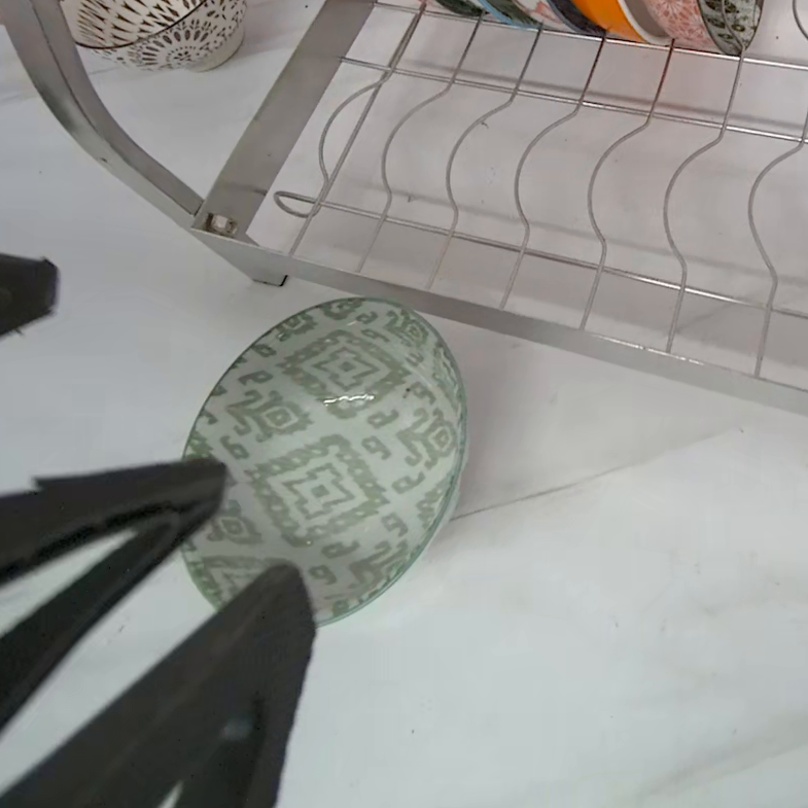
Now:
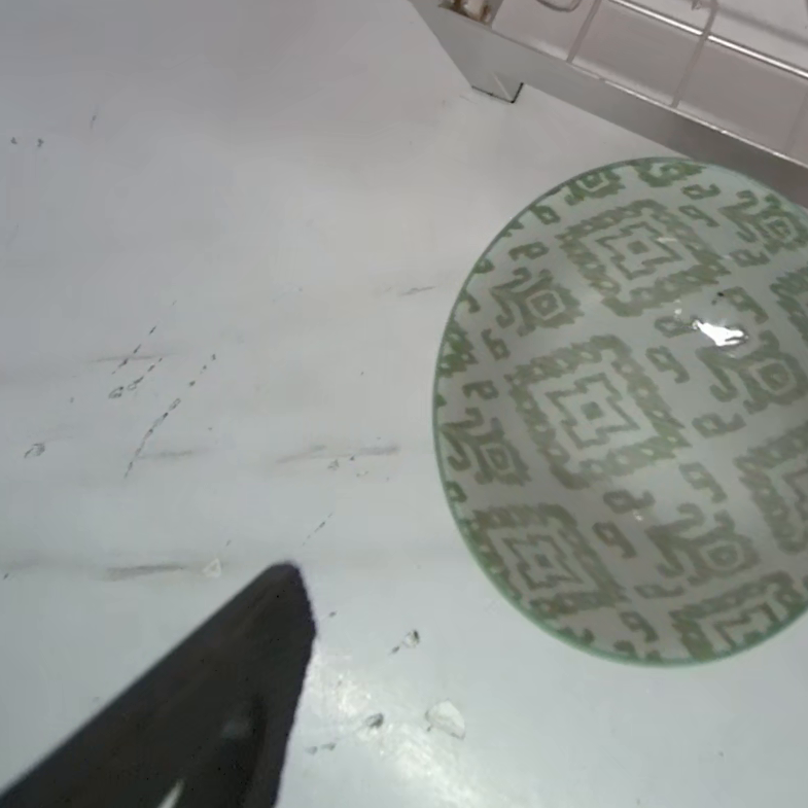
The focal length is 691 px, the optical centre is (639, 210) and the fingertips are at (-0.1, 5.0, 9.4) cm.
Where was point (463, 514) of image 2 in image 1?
[192, 559]
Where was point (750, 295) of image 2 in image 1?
[425, 386]
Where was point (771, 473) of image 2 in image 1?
[435, 506]
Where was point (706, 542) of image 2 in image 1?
[386, 563]
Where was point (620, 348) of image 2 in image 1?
[342, 442]
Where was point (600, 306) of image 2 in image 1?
[325, 414]
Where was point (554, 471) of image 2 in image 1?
[284, 537]
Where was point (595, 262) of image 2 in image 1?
[317, 382]
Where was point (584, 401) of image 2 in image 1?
[314, 485]
